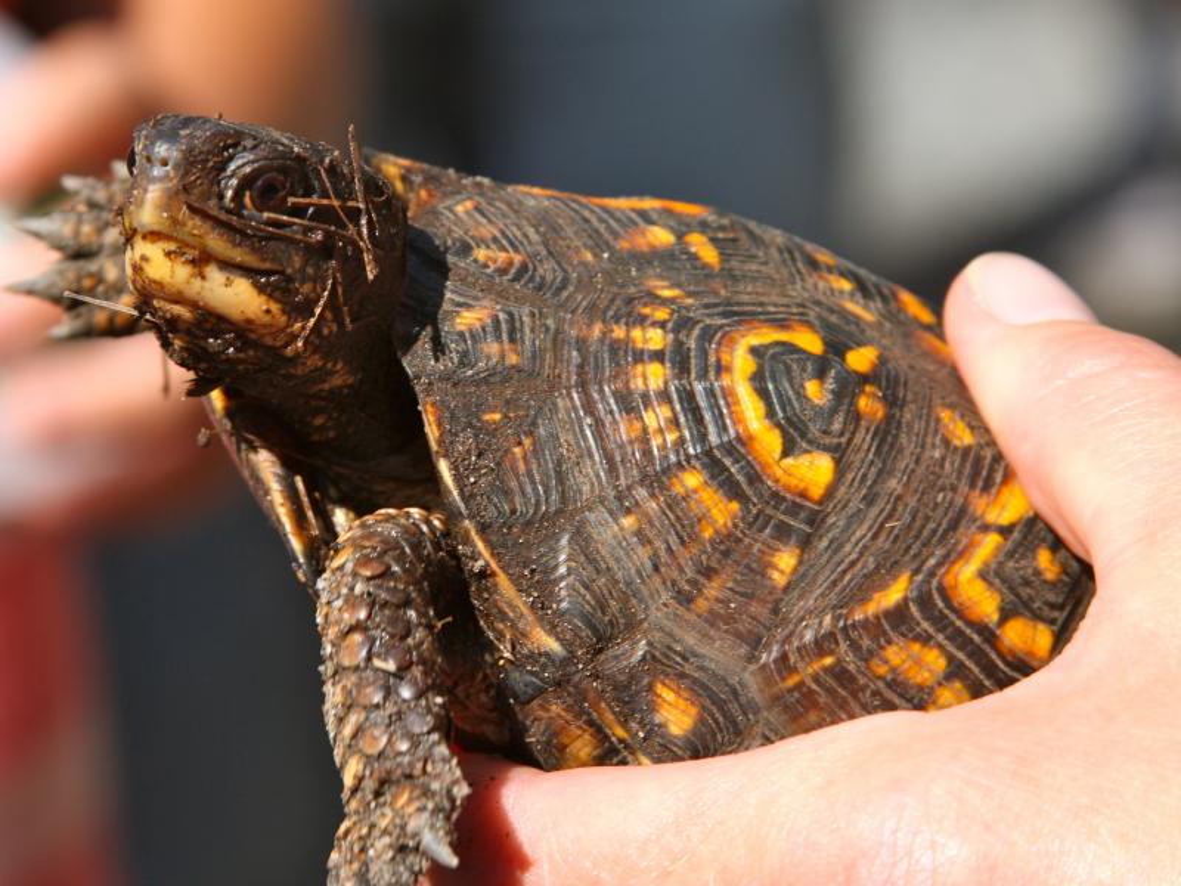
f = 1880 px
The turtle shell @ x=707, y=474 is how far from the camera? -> 8.3 inches.
